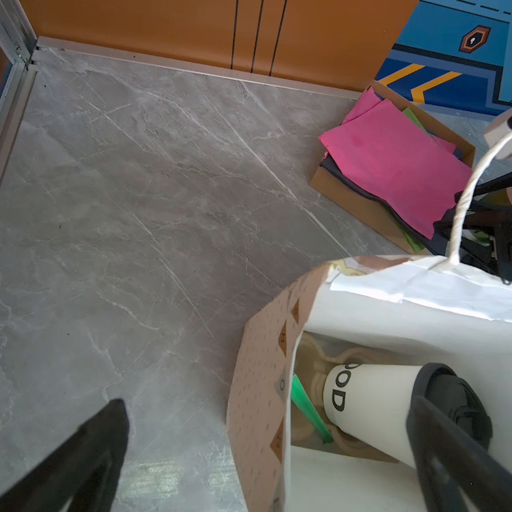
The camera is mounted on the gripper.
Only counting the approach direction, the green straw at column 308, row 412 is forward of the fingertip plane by 14 centimetres.
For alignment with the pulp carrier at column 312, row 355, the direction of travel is right.
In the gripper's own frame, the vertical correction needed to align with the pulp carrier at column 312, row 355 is 17 centimetres down.
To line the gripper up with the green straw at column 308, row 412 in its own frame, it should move 4 centimetres right and 19 centimetres down.
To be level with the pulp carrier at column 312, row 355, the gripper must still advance 19 centimetres.
